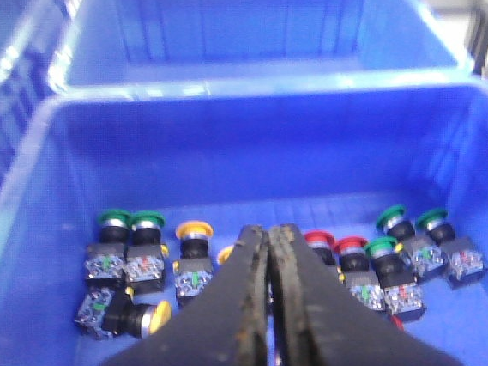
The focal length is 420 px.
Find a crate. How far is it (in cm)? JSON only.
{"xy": [147, 26], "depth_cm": 65.8}
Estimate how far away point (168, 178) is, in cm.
44.4
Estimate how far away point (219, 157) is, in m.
0.436
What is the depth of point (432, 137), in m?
0.466
